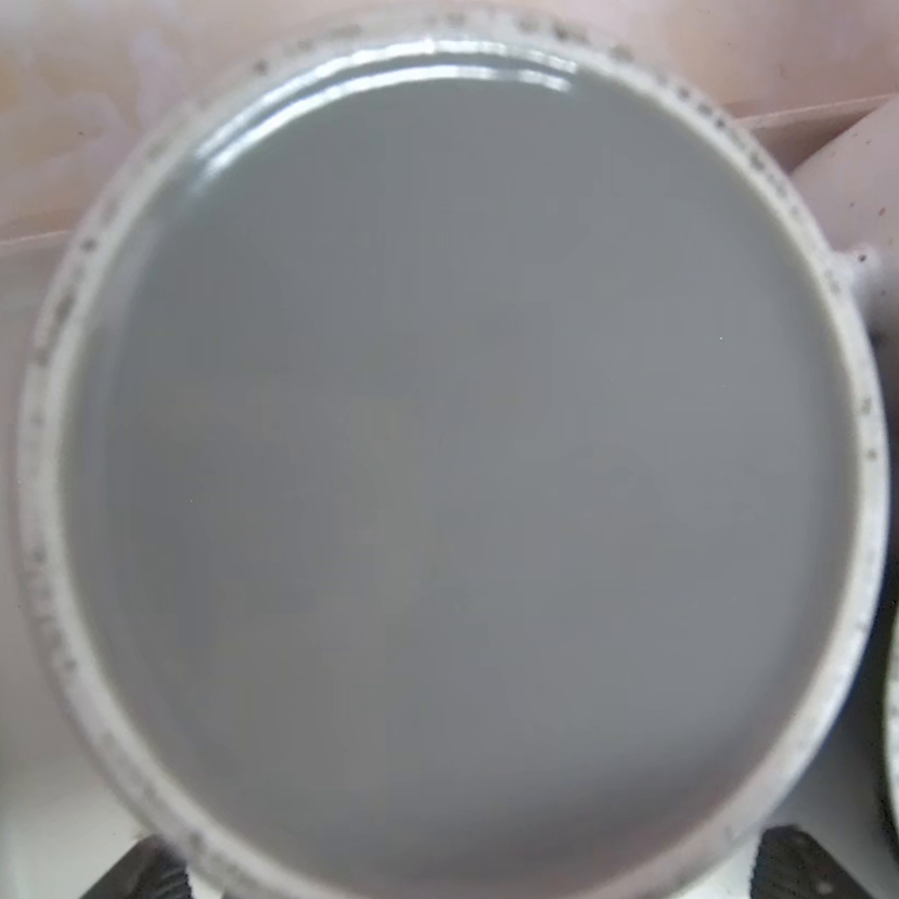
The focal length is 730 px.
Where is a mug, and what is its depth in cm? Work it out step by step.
Position in the image: (450, 485)
Edge pixels: (40, 646), (859, 321)
Apparent size = sqrt((859 - 40)**2 + (646 - 321)**2) = 881 px
Physical size ~ 7.3 cm
Distance from the camera = focal length * physical size / apparent size = 730 * 7.3 / 881 = 6.0 cm
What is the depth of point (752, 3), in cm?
20.1
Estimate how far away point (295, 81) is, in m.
0.061
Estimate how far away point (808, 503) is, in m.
0.066
